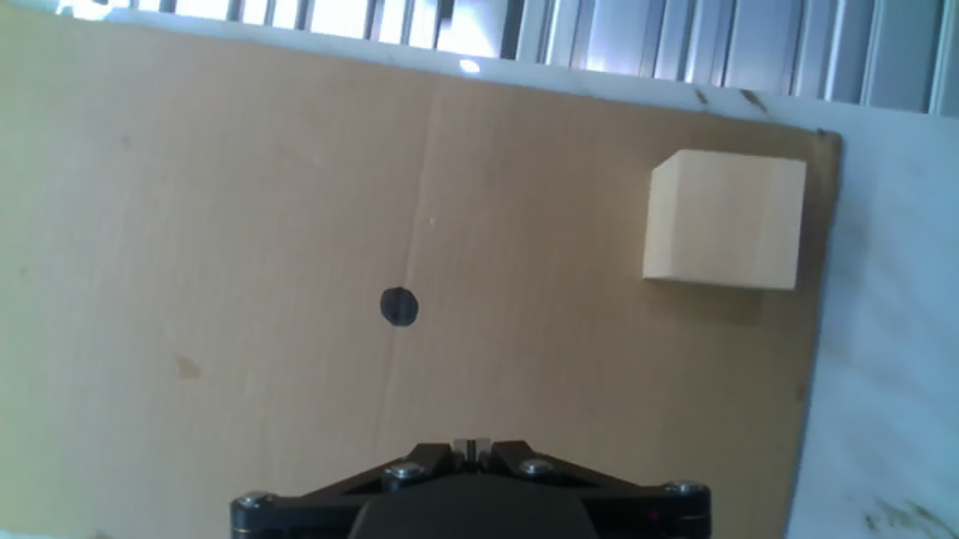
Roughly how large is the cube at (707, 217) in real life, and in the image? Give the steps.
True size ~ 7.6 cm
Edge pixels: (647, 212), (800, 226)
Apparent size = sqrt((800 - 647)**2 + (226 - 212)**2) = 154 px
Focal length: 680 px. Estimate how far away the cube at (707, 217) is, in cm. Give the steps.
Distance from the camera = focal length * true size / apparent size = 680 * 7.6 / 154 = 33.6 cm
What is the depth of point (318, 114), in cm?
38.0
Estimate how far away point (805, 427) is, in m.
0.376
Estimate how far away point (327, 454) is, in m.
0.376
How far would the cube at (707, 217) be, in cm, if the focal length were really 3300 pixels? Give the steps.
Distance from the camera = focal length * true size / apparent size = 3300 * 7.6 / 154 = 162.9 cm
